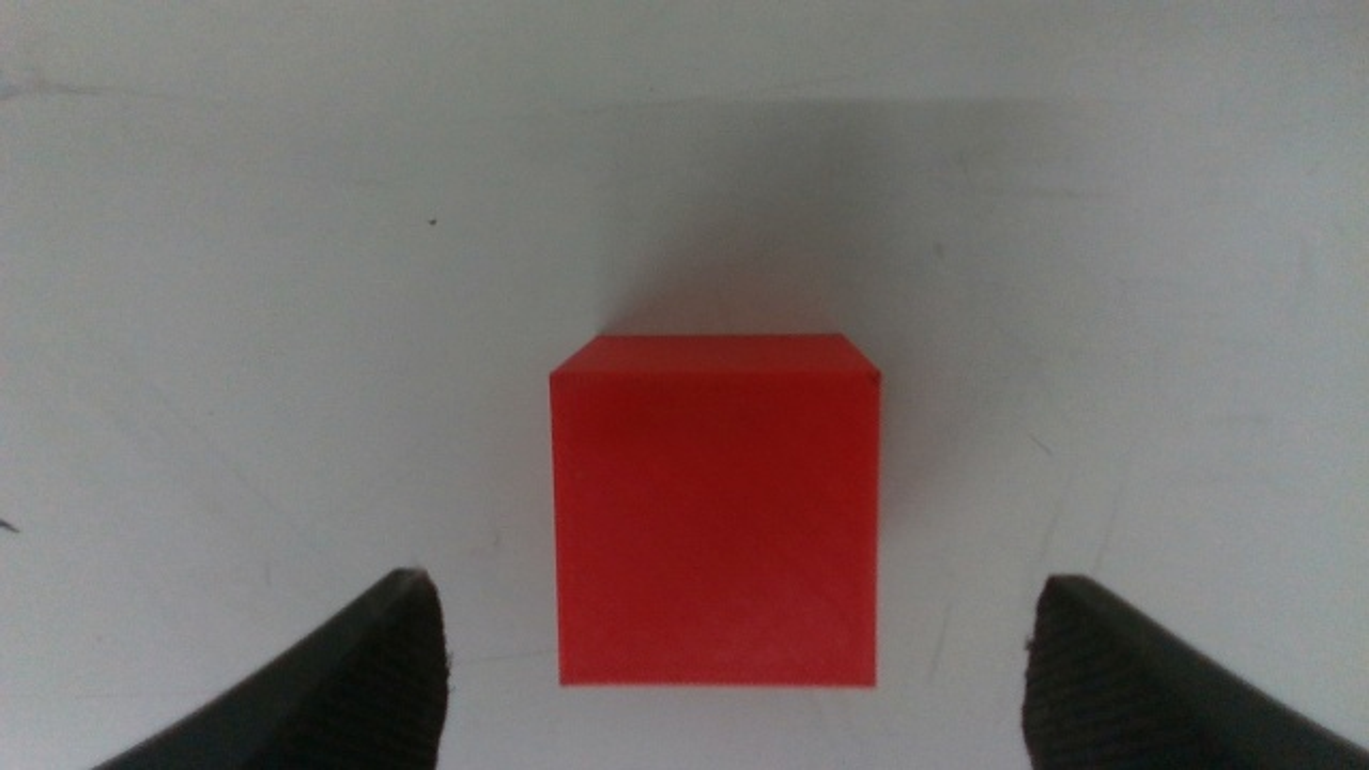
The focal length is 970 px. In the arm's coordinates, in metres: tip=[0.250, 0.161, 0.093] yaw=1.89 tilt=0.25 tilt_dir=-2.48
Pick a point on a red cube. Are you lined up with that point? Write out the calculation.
Red cube: at (717, 510)
Where the gripper would land: (745, 565)
Gap right in the image ≈ -0.004 m
Gap up in the image ≈ 0.009 m
Image right, in the arm's axes = (cos(yaw), sin(yaw)) = (cos(1.89), sin(1.89)) = (-0.314, 0.949)
Image up, in the arm's axes = (-sin(yaw), cos(yaw)) = (-0.949, -0.314)
Move = gap right × image right + gap up × image up = -0.004 × (-0.314, 0.949) + 0.009 × (-0.949, -0.314) = (-0.007, -0.007) m
Goal = tip + move = (0.250, 0.161) + (-0.007, -0.007) = (0.243, 0.154) m
Length of the move = √((-0.007)² + (-0.007)²) = 0.010 m
Lined up (within 0.02 m)? 0.010 < 0.02, so yes
